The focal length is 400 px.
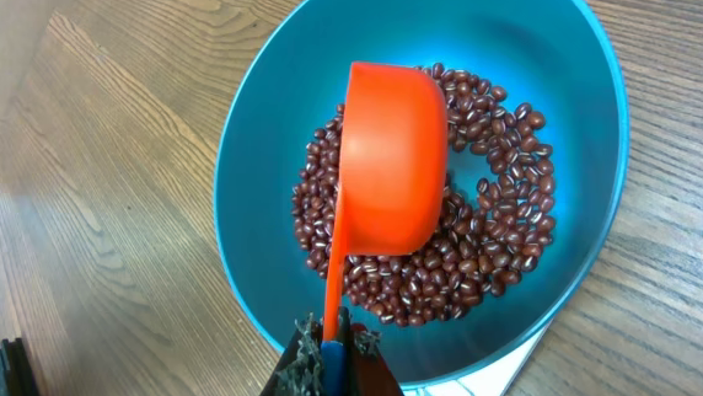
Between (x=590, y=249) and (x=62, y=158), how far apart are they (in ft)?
2.11

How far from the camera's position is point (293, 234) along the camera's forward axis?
21.4 centimetres

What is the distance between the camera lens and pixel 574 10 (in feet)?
0.39

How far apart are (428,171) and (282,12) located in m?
0.29

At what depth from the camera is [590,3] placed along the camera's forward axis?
8.46 inches

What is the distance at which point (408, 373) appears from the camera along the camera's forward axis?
13.5 cm

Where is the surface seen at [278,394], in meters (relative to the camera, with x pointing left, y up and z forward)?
(0.011, -0.030, 0.061)

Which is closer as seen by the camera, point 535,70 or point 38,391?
point 535,70

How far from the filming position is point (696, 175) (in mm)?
178

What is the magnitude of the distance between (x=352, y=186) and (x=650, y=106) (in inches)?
6.63

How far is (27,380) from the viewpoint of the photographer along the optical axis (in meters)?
0.46

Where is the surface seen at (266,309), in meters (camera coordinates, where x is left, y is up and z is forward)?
(0.037, -0.048, 0.171)

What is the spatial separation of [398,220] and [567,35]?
8.3 cm

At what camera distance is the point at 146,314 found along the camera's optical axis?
372 mm

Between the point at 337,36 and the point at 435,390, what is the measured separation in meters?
0.18

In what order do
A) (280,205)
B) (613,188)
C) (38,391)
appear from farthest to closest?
(38,391), (280,205), (613,188)

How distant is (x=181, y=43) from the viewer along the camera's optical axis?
43.0 centimetres

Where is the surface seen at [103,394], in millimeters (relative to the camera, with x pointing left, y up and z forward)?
(245, -194, 386)

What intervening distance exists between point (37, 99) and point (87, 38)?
16.1 centimetres

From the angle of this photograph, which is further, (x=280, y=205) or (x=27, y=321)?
(x=27, y=321)

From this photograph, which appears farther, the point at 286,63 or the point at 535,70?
the point at 286,63

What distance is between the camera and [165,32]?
45.3cm

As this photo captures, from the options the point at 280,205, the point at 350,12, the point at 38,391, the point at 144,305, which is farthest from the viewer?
the point at 38,391
